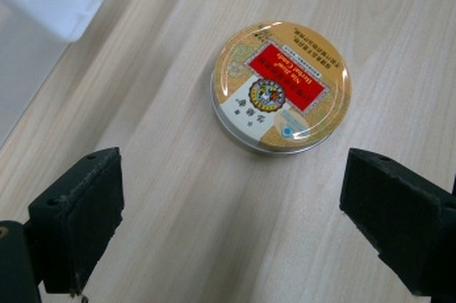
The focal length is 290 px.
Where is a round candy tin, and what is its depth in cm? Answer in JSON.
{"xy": [281, 80], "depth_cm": 14.4}
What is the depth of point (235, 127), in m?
0.14
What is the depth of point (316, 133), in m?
0.14
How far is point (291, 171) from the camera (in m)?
0.16
